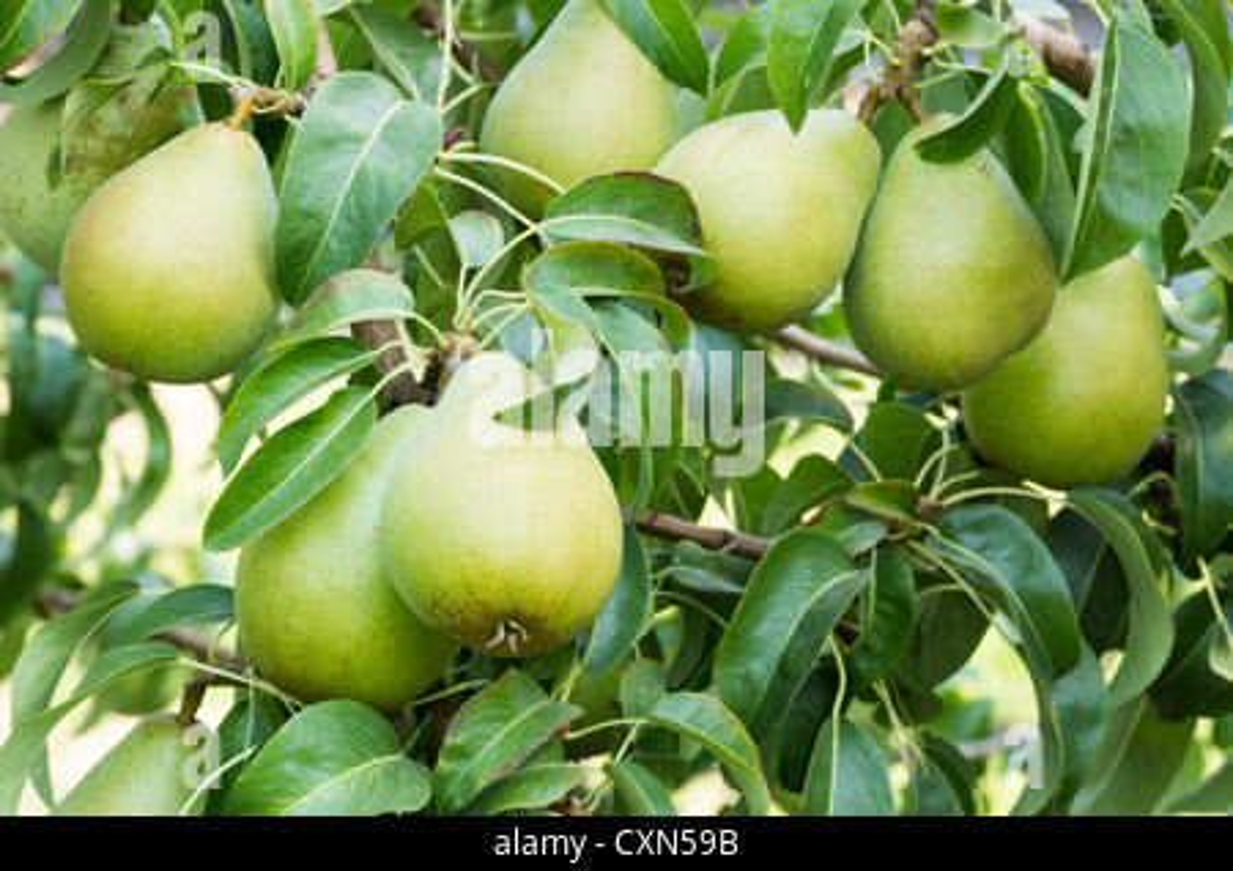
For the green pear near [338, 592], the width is 6.5 centimeters.
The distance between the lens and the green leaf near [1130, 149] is 76.6 centimeters.
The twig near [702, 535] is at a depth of 89.7 centimeters.
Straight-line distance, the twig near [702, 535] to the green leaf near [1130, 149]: 21.5 centimeters.
